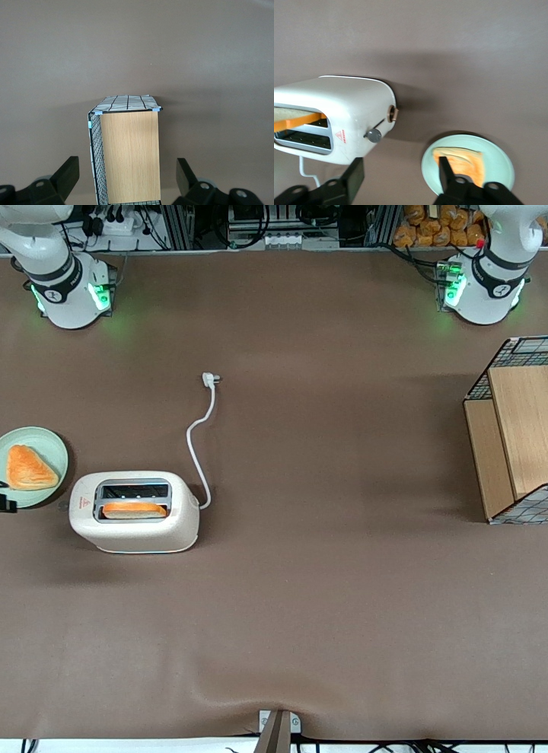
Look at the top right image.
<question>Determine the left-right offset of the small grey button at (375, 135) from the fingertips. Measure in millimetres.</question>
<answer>Left: 51 millimetres</answer>
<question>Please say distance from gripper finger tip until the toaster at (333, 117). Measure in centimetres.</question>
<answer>Around 15.2 centimetres</answer>
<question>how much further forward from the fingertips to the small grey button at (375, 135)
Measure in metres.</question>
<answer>Around 0.108 metres</answer>
